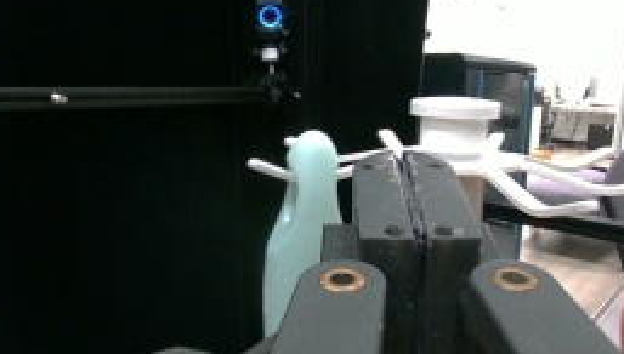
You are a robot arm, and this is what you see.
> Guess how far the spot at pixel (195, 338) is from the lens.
The spot at pixel (195, 338) appears at a camera distance of 140 cm.
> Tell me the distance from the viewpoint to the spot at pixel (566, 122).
Looking through the camera, the spot at pixel (566, 122) is about 464 cm away.
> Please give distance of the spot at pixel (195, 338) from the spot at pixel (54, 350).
The direct distance between the spot at pixel (195, 338) and the spot at pixel (54, 350) works out to 34 cm.
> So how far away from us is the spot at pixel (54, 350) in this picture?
Judging by eye, the spot at pixel (54, 350) is 117 cm from the camera.
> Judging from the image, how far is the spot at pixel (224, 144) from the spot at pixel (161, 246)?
The actual distance between the spot at pixel (224, 144) and the spot at pixel (161, 246) is close to 29 cm.
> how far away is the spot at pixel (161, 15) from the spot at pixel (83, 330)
The actual distance between the spot at pixel (83, 330) and the spot at pixel (161, 15) is close to 71 cm.
